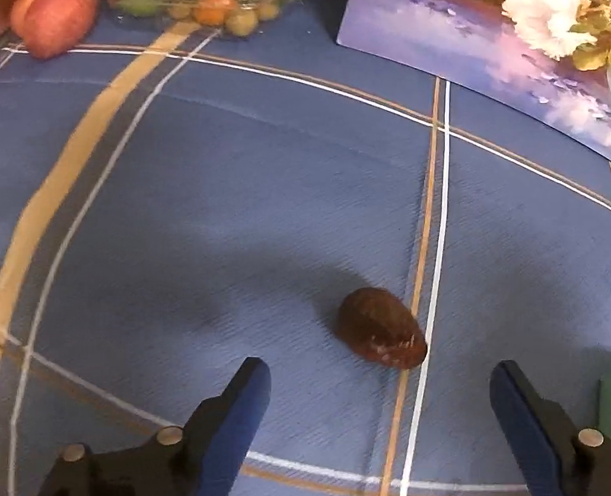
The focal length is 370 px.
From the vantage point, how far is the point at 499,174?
220mm

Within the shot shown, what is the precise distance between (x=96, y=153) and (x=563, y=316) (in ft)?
1.005

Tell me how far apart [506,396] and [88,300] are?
0.599ft

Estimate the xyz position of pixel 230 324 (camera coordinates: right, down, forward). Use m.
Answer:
(-0.035, 0.035, 0.163)

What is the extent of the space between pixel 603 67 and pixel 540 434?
0.308m

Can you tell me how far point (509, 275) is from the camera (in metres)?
0.187

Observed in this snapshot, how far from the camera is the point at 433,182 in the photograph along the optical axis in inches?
8.22

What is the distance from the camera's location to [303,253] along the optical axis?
0.181m

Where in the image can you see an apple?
[55, 16]

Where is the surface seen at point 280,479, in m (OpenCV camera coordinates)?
(-0.015, 0.099, 0.135)

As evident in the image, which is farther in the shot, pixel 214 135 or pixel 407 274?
pixel 214 135

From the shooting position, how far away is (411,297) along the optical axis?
176mm

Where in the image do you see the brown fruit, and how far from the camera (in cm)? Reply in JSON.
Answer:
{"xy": [382, 329], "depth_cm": 14.3}

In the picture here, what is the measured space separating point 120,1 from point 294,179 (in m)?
0.247

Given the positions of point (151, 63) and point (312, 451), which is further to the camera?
point (151, 63)

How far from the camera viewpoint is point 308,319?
0.167 meters

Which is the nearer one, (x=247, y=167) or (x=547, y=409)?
(x=547, y=409)

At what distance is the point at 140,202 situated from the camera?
184 mm

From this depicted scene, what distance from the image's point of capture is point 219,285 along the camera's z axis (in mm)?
170
